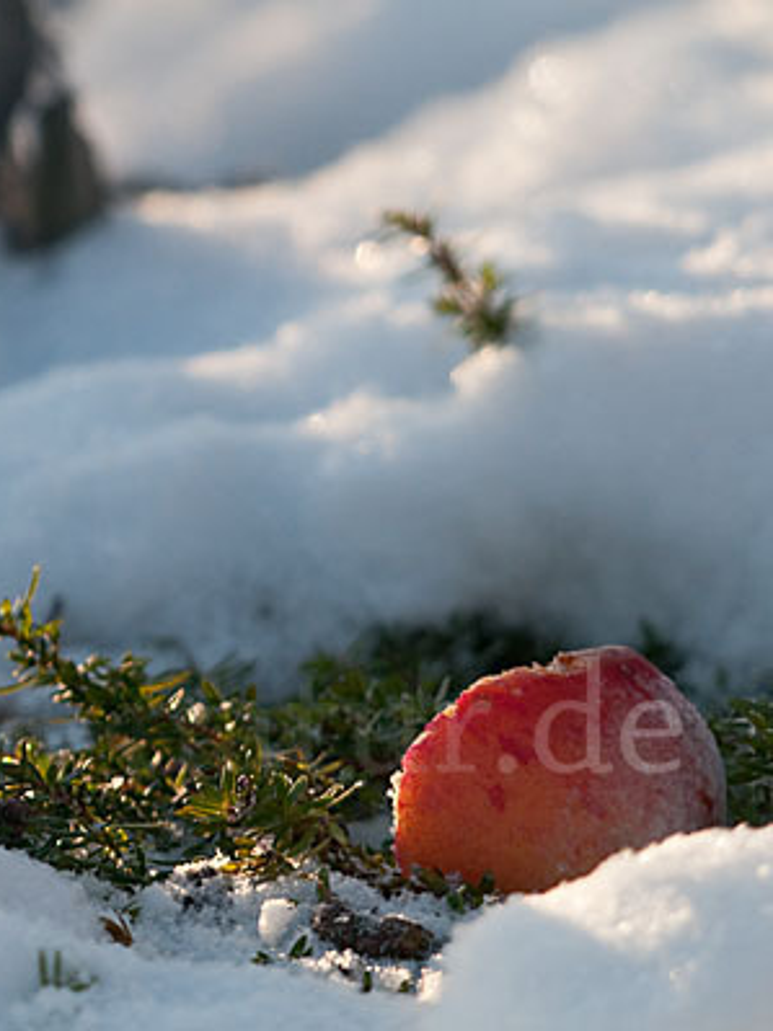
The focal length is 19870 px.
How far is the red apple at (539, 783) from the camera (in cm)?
335.3
